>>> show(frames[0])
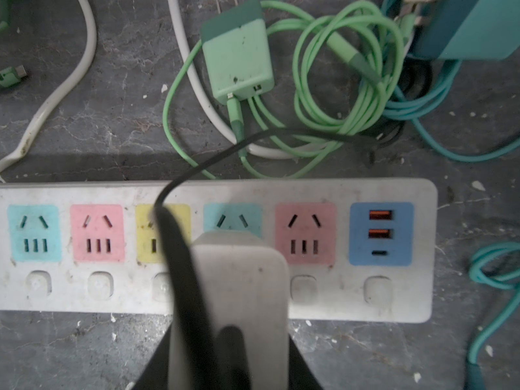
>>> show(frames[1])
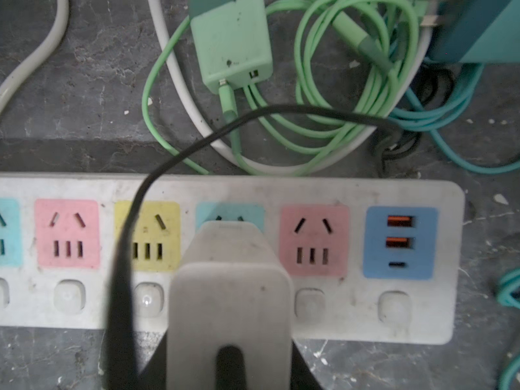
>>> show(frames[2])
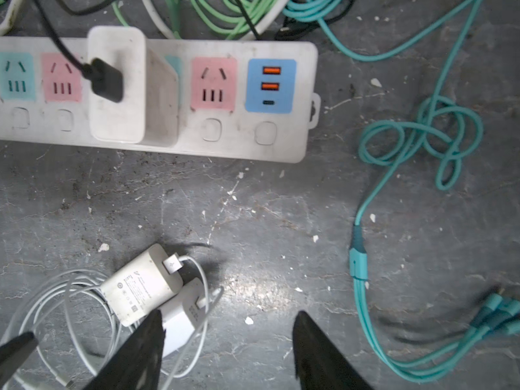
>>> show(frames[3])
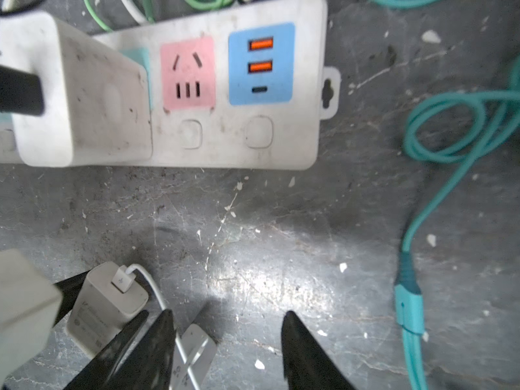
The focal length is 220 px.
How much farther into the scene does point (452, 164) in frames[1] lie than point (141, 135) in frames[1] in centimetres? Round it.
Roughly 2 cm
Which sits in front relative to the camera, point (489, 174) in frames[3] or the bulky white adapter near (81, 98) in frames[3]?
The bulky white adapter near (81, 98) in frames[3]
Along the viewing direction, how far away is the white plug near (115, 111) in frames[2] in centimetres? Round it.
Roughly 11 cm
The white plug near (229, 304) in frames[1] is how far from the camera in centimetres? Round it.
Roughly 5 cm
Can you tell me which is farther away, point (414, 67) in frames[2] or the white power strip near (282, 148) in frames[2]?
Point (414, 67) in frames[2]
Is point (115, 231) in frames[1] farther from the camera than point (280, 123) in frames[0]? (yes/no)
No
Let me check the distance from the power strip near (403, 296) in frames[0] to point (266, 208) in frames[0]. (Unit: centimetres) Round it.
Roughly 9 cm
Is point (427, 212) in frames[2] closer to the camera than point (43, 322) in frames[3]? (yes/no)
No
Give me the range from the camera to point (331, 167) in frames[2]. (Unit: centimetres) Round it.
Roughly 20 cm
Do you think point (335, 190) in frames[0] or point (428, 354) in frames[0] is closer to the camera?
Point (335, 190) in frames[0]
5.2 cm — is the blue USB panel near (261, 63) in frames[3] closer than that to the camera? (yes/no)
No
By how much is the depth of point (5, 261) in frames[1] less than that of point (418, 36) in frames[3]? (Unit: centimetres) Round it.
4 cm
